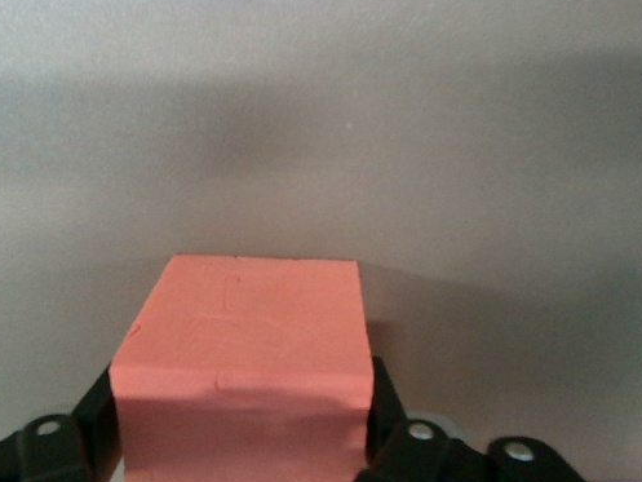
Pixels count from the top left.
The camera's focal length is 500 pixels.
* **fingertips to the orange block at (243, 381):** 53 mm.
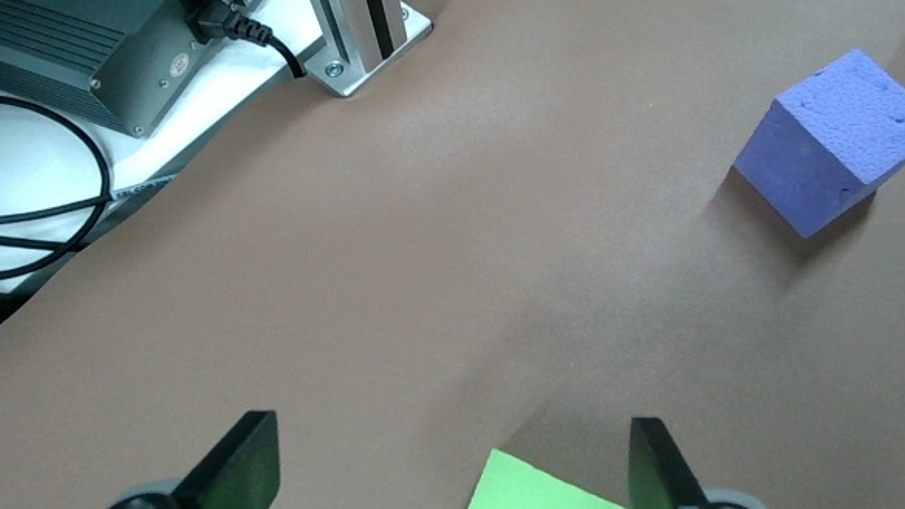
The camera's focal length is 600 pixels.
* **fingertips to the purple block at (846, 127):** 246 mm.
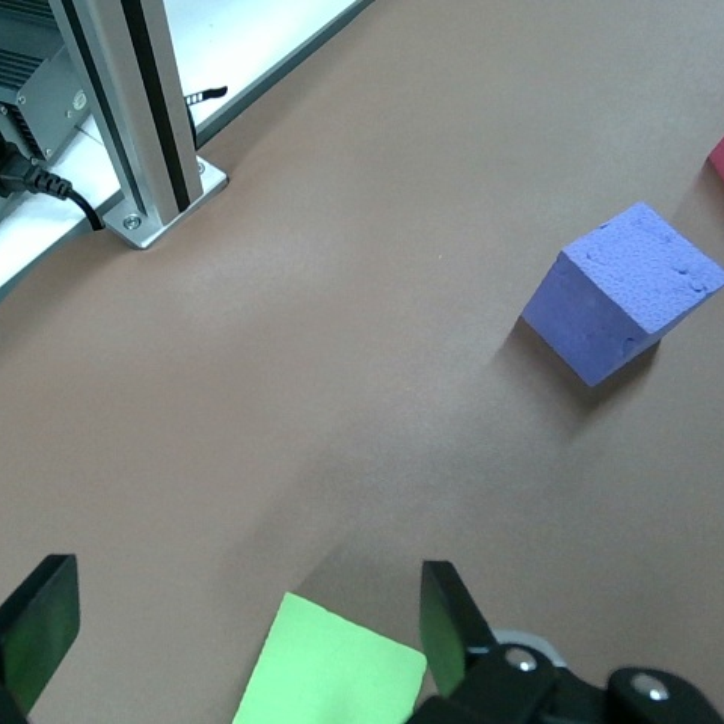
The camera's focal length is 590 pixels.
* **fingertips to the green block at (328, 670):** 81 mm.
